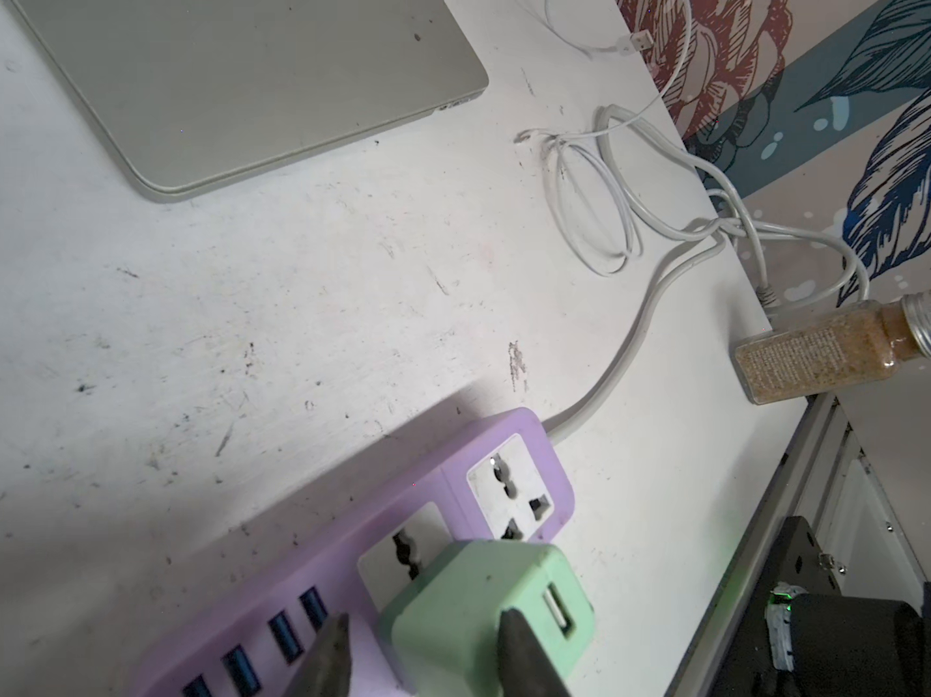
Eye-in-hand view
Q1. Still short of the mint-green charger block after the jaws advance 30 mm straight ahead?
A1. No.

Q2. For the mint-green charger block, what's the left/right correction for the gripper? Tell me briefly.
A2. About 19 mm to the right, I think.

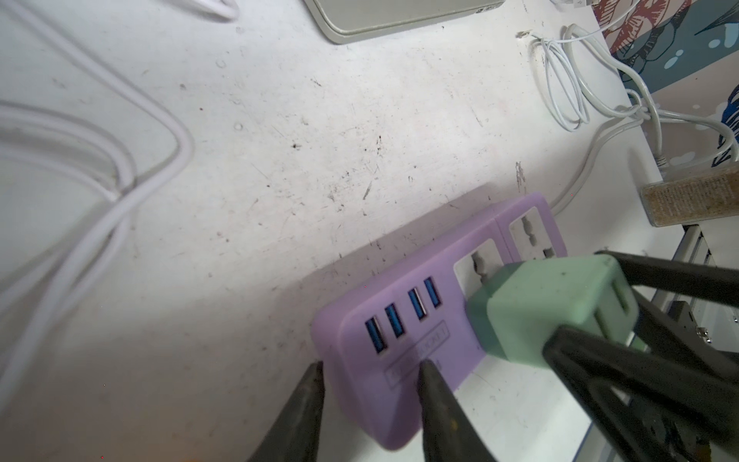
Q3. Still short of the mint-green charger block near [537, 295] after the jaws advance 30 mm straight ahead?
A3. No.

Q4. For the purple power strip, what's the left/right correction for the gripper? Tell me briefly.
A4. About 1 mm to the right, I think.

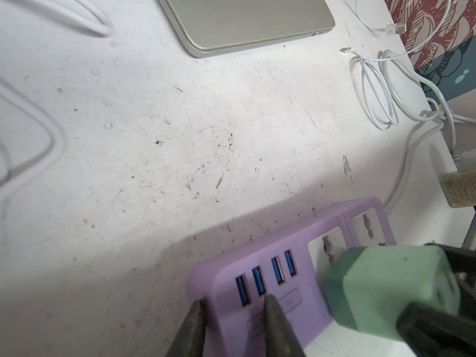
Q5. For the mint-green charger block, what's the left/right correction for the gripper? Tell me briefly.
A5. About 68 mm to the right, I think.

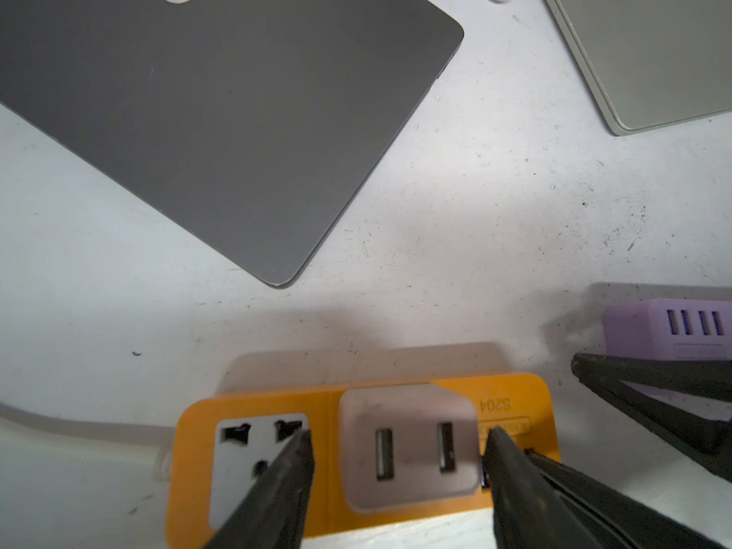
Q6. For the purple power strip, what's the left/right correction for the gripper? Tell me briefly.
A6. About 142 mm to the right, I think.

